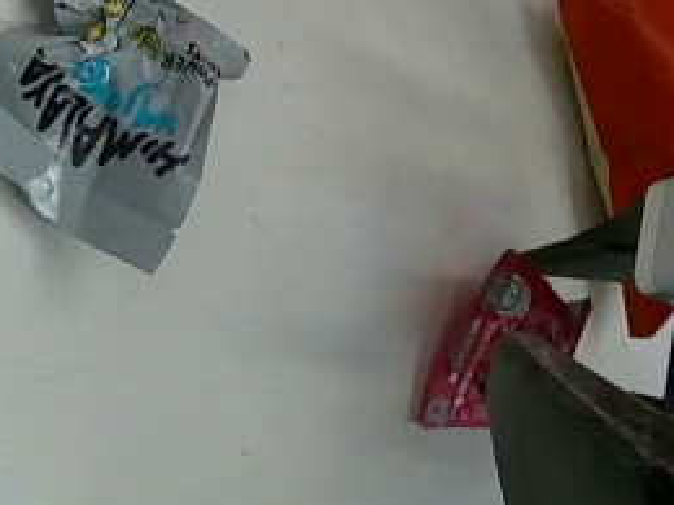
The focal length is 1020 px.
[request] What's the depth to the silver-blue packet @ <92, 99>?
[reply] 30.3 centimeters
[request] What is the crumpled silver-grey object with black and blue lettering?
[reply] A foil packet
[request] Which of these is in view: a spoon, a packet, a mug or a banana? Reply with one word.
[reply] Packet
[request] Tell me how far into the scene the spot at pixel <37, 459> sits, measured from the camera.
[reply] 31.7 centimeters
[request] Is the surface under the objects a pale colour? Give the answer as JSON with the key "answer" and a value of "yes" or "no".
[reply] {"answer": "yes"}
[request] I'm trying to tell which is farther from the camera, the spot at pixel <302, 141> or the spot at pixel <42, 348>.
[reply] The spot at pixel <302, 141>
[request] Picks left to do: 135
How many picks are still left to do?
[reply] 135 picks
